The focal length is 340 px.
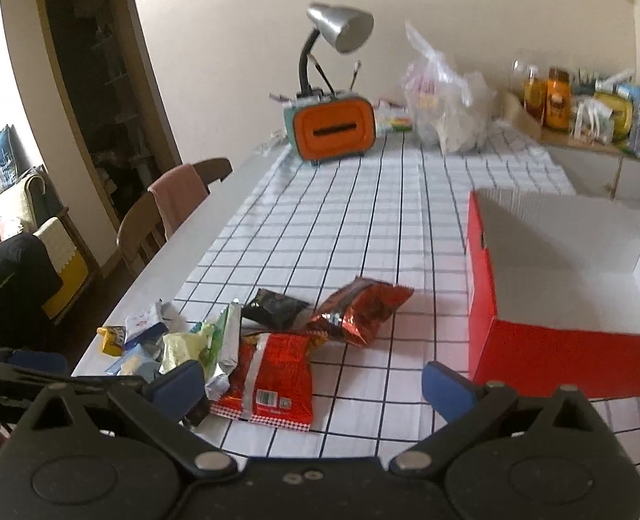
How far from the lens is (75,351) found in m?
1.440

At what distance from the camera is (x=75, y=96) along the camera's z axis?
2253mm

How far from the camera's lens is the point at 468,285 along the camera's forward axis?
1.256ft

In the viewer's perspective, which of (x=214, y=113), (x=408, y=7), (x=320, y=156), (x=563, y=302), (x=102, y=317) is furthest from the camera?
(x=102, y=317)

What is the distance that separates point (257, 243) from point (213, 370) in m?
0.273

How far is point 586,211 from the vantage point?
32.5cm

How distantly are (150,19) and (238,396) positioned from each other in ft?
4.545

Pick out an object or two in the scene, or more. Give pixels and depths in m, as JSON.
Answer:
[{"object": "red packet", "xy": [272, 375], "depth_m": 0.303}]

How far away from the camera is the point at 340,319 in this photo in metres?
0.328

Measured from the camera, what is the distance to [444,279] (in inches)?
16.10

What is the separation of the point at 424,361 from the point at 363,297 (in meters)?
0.090

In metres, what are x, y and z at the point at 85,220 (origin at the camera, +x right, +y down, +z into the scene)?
(-1.507, -0.282, 1.811)

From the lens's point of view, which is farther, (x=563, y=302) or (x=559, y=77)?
(x=559, y=77)

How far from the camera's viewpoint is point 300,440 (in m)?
0.273

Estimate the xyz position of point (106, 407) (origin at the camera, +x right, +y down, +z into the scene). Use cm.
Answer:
(-5.6, 3.7, 6.9)

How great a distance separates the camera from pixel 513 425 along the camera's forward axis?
2.79 inches

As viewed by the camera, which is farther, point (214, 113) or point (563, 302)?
point (214, 113)

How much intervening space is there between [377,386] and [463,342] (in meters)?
0.105
